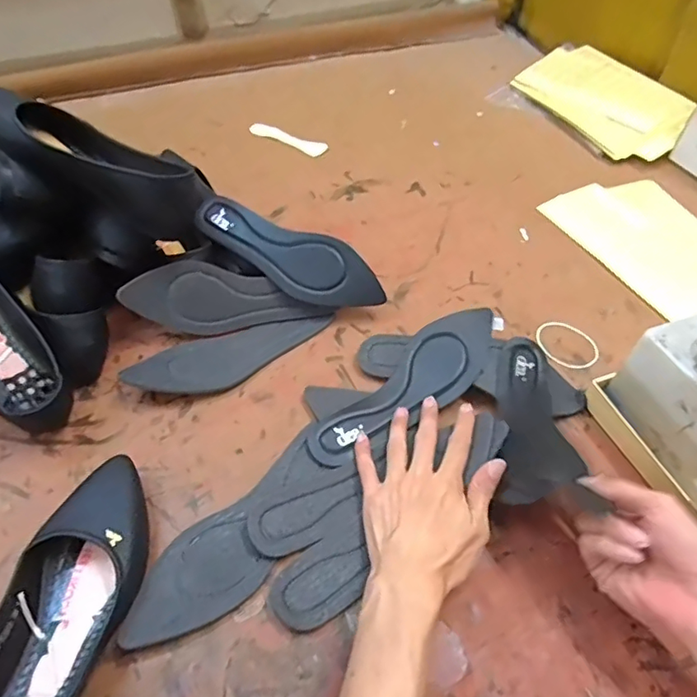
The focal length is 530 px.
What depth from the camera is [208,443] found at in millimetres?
525

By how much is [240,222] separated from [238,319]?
116mm

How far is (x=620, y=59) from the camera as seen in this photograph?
1.032 metres

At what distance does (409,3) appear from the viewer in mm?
1159

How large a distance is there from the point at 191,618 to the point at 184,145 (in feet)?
2.628

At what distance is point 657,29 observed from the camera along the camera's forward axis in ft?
3.081

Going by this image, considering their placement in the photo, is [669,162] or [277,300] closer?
[277,300]

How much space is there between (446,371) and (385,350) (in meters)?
0.070

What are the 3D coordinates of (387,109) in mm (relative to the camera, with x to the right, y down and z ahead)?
(72, -443, 983)

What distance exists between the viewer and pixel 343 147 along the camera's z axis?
2.946ft

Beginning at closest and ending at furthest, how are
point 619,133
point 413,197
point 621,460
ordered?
1. point 621,460
2. point 413,197
3. point 619,133

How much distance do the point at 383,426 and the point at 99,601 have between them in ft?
0.927

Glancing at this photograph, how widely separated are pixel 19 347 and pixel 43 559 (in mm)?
215

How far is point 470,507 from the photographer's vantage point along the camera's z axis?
43.8 cm

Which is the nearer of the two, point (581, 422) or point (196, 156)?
point (581, 422)

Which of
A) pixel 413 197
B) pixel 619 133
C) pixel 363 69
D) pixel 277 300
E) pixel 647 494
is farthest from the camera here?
pixel 363 69

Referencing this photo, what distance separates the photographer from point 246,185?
2.655 ft

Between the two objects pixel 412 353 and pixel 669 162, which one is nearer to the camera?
pixel 412 353

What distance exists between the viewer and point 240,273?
63.1 cm

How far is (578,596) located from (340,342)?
0.342 metres

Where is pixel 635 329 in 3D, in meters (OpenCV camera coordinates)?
(0.345, -0.022, 0.639)

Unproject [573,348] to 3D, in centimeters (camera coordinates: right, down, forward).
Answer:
(26.1, 0.0, 61.5)

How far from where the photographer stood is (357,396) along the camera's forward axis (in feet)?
1.820
